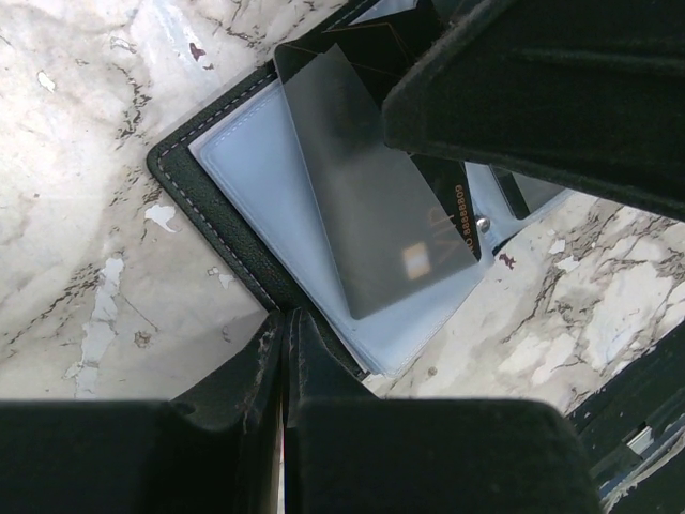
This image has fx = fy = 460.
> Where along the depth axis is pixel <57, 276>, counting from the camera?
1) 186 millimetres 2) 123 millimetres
2
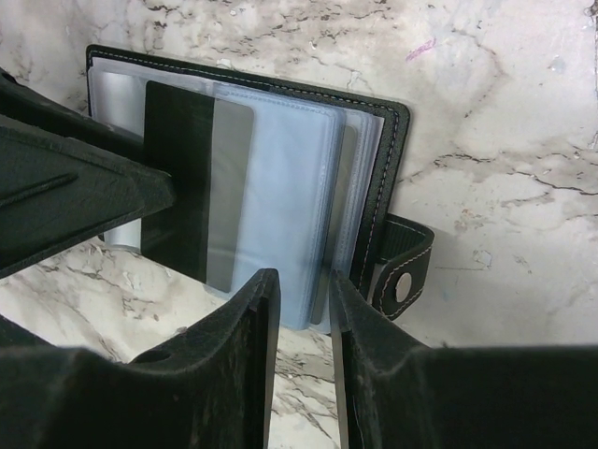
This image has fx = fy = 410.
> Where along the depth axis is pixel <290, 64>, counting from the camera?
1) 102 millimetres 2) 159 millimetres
2
